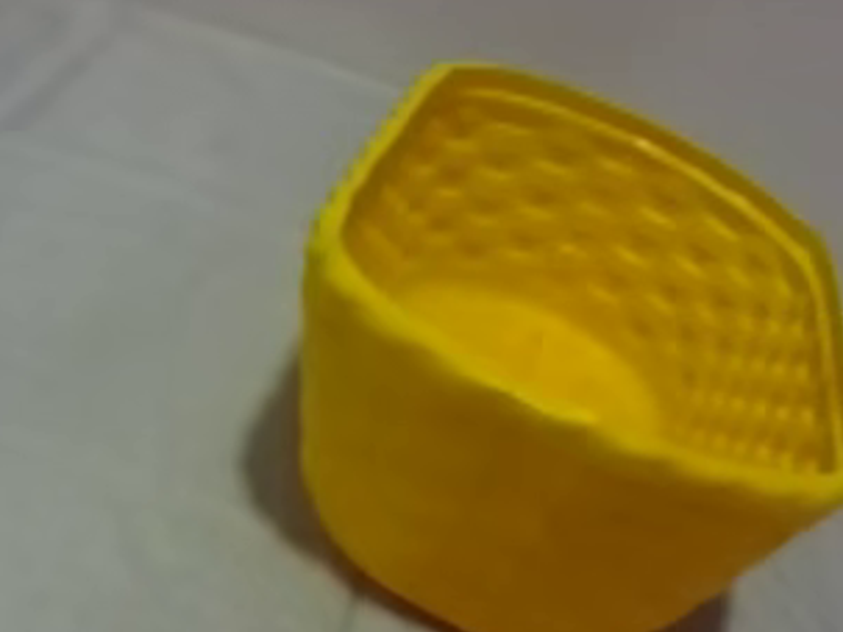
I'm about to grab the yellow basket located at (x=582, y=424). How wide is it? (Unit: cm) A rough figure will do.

16

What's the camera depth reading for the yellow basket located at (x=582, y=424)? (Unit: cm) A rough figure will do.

27

